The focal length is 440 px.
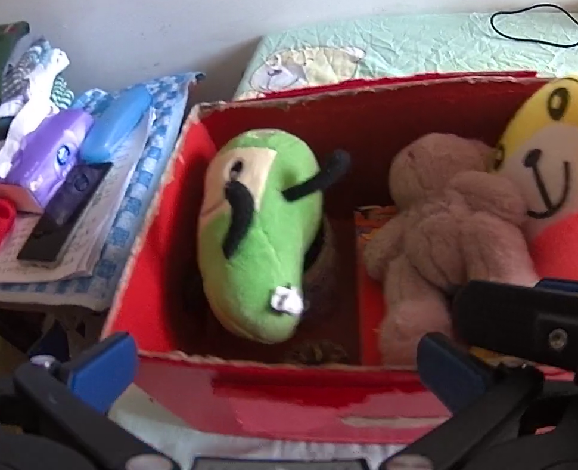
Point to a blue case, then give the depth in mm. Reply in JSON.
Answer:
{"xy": [116, 125], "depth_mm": 561}

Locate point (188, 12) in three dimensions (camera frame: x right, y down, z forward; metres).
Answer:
(-0.165, -0.367, 0.657)

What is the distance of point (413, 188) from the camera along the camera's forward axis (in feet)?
0.85

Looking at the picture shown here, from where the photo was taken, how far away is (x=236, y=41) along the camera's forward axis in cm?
69.0

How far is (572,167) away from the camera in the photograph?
19.1 centimetres

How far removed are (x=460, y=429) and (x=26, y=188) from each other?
0.55 meters

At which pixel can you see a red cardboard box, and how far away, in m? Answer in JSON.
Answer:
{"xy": [173, 250], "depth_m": 0.257}

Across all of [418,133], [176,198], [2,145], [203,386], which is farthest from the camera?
[2,145]

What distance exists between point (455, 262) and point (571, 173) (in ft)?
0.25

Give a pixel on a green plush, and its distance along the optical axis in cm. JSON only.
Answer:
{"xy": [262, 238], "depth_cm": 22.8}

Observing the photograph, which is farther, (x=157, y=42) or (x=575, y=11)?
(x=157, y=42)

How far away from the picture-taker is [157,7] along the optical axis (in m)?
0.65

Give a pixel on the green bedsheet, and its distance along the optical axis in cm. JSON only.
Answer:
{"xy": [435, 42], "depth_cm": 53.8}

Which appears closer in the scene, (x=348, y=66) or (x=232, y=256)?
(x=232, y=256)

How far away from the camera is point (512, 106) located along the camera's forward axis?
0.858 feet

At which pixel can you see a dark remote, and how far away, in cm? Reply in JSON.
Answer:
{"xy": [65, 215], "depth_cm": 49.7}

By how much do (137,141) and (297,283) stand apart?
41.5 cm

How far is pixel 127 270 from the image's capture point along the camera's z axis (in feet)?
0.71

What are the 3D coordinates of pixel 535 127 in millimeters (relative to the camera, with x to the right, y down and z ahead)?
(137, -59, 215)

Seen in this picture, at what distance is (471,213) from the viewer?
0.22 m

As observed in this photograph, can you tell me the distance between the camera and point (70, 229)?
47.5 centimetres

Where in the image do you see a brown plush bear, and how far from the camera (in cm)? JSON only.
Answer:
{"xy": [441, 220], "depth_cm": 22.8}

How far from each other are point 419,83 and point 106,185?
398 millimetres
